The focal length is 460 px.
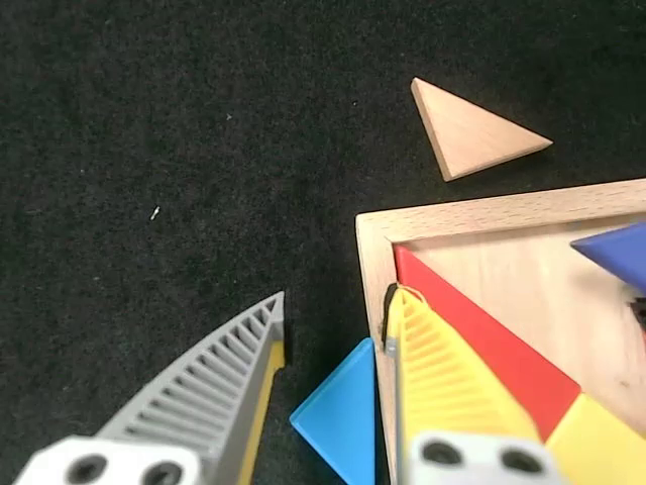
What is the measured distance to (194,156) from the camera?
153 mm

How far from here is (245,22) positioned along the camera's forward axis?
0.160m

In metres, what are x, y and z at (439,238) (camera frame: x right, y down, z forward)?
(0.041, 0.001, 0.146)

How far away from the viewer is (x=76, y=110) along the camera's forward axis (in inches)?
6.12

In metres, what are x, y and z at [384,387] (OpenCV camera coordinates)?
(0.021, 0.044, 0.136)

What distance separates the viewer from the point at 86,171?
153mm

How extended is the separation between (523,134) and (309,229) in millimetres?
75

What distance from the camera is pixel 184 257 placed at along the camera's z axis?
0.149 meters

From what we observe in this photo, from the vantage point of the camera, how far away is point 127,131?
0.154m

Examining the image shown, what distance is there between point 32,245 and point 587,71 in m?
0.194

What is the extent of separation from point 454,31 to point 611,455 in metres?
0.142

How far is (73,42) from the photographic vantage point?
0.158 m

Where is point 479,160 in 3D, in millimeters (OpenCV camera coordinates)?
(53, -24, 147)

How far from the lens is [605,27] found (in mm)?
160

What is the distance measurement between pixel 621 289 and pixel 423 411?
94 millimetres

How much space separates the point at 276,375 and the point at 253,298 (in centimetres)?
2.5

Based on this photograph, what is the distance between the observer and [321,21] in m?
0.160

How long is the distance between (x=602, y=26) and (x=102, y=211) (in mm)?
182
